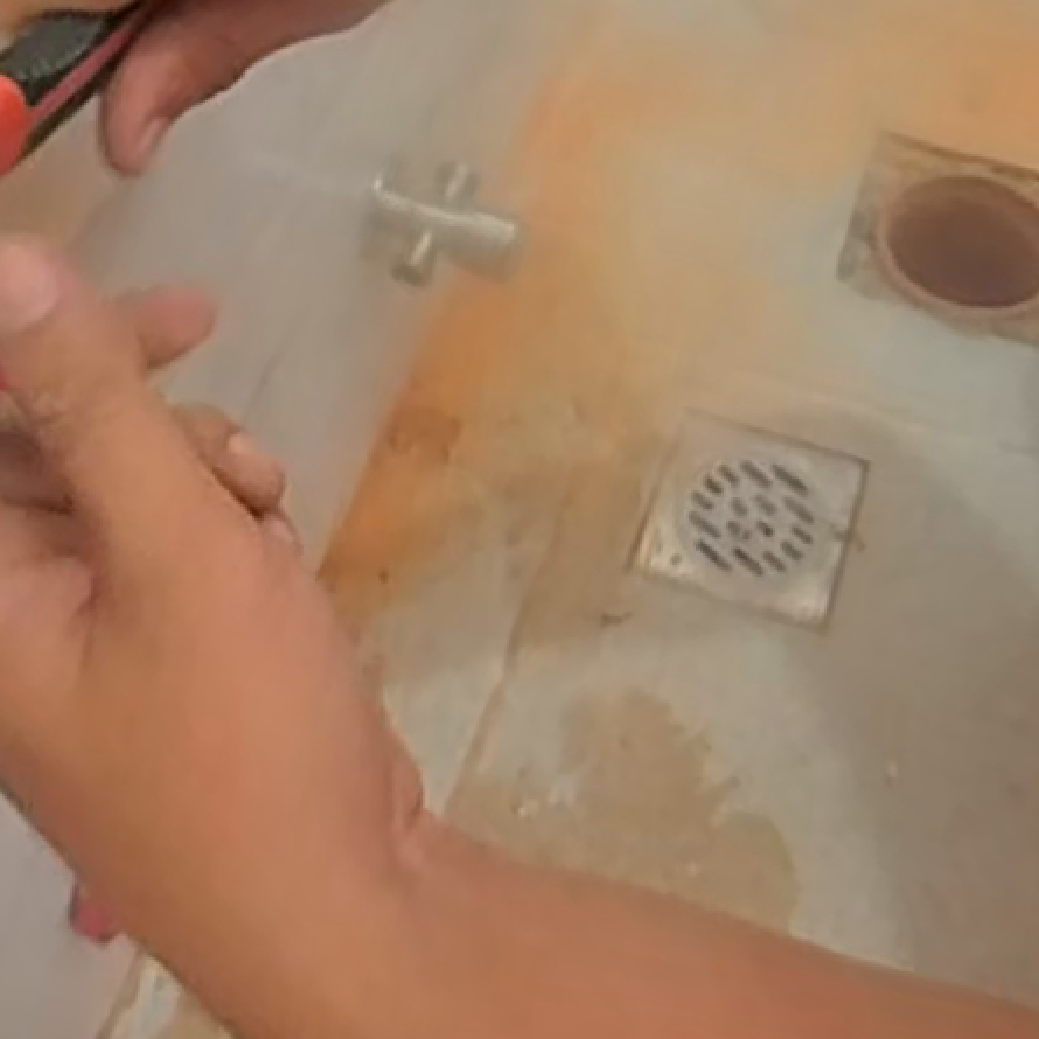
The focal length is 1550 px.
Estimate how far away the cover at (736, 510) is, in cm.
80.3
